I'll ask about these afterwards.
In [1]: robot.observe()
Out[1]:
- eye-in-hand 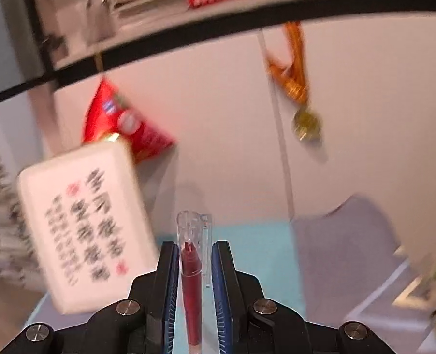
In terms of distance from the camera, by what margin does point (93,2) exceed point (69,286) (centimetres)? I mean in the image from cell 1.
18.1 cm
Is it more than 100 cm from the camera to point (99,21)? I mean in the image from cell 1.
No
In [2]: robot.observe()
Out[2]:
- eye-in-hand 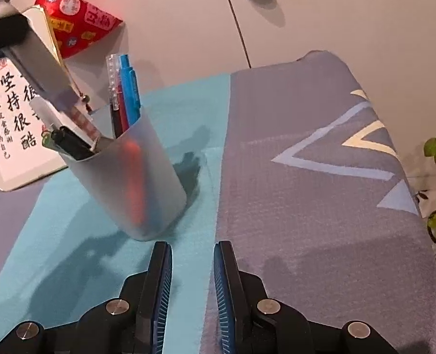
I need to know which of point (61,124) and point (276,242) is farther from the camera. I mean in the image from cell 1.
Point (61,124)
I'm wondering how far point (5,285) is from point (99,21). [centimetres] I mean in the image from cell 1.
144.8 cm
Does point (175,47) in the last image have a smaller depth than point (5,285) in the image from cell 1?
Yes
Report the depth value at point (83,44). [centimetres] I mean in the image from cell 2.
53.5 cm
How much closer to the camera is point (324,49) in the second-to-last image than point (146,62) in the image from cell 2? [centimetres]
11.2 cm
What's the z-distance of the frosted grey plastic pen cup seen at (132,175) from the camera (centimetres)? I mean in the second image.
20.3 cm
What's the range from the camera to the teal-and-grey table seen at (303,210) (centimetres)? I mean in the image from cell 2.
21.9 cm
